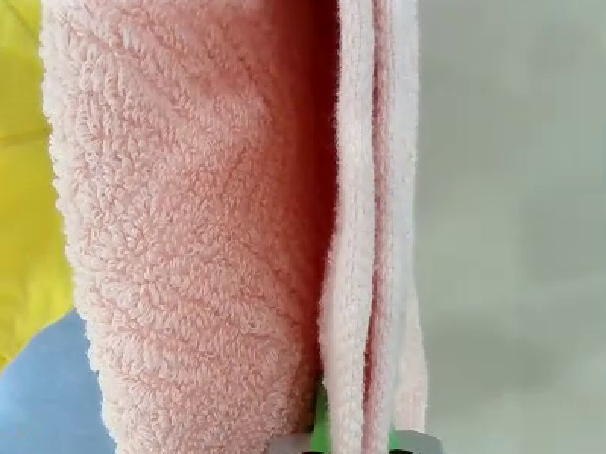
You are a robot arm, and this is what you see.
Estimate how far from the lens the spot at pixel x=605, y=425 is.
about 48.4 cm
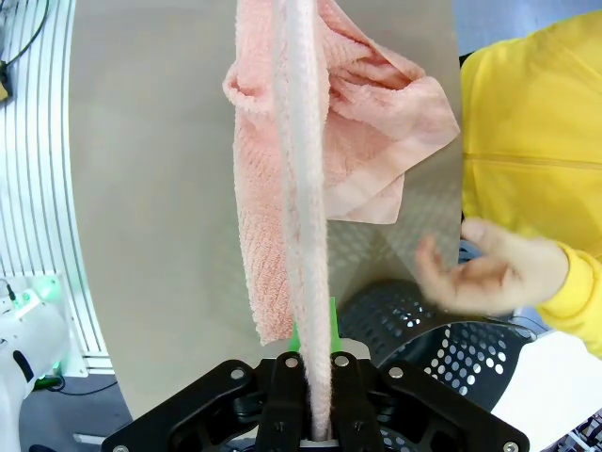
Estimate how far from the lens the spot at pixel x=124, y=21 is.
about 36.9 cm
